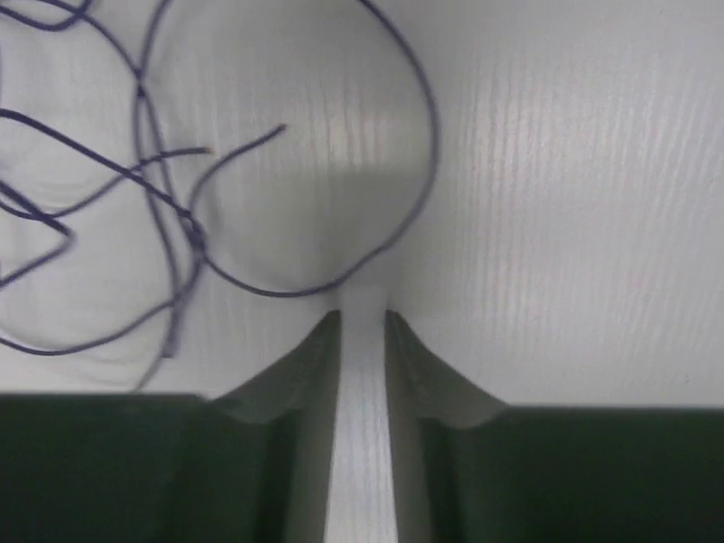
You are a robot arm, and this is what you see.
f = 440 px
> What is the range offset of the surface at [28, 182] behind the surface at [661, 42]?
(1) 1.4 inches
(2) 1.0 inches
2
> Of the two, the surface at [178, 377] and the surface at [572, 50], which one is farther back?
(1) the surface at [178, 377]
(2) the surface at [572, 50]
1
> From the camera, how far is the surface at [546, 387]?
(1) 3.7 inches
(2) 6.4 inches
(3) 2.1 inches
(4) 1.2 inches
2
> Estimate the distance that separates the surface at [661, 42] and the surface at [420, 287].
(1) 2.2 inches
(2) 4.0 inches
2
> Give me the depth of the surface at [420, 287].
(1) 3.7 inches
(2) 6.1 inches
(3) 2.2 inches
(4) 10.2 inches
2
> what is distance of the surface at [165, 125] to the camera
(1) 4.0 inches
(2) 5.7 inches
2
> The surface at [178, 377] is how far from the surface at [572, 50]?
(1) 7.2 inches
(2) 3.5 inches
1
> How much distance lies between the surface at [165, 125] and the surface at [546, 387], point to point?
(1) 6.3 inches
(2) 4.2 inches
1
